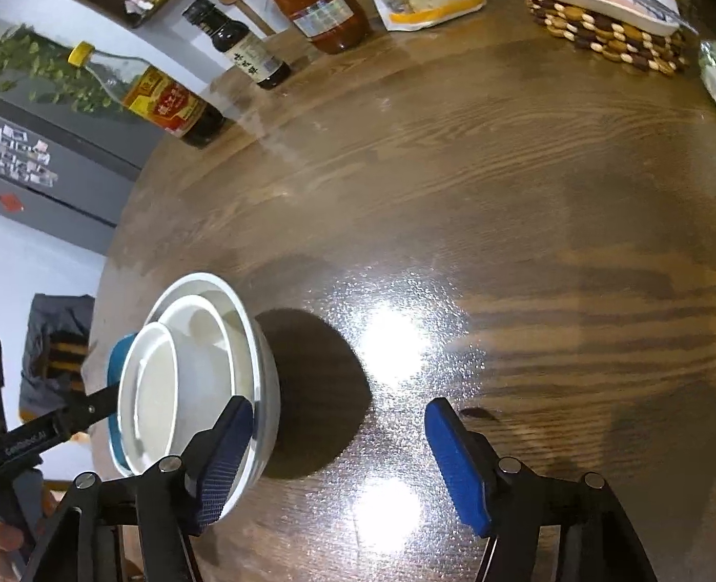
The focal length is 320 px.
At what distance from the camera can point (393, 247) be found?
173 mm

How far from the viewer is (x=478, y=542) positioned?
102 millimetres

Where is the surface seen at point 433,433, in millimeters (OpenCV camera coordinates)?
(27, 49, 100)

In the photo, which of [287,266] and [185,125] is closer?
[287,266]

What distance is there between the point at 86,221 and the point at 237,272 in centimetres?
157.5

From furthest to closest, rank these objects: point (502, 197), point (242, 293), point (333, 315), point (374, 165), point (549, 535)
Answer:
1. point (242, 293)
2. point (374, 165)
3. point (333, 315)
4. point (502, 197)
5. point (549, 535)

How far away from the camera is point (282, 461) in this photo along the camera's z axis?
6.43 inches

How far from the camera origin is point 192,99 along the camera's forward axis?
1.010ft

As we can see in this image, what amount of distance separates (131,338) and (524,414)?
0.318 m

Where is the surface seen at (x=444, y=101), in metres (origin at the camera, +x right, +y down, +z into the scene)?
(0.062, -0.135, 0.190)

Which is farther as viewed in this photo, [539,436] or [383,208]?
[383,208]

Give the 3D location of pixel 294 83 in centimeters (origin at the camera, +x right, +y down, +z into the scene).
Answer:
(-6.7, -23.9, 30.0)

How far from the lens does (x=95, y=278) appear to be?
1453 millimetres

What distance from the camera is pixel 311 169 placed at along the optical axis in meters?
0.229

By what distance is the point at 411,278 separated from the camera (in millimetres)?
162

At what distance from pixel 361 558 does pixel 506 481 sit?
0.372 ft

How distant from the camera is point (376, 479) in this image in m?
0.136

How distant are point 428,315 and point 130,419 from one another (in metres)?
0.184

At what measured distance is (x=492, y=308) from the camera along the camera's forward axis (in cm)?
13.7

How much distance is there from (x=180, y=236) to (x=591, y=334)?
37.0 centimetres

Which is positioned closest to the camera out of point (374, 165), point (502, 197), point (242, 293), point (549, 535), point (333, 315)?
point (549, 535)

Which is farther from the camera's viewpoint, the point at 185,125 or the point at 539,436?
the point at 185,125

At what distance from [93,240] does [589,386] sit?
6.505ft
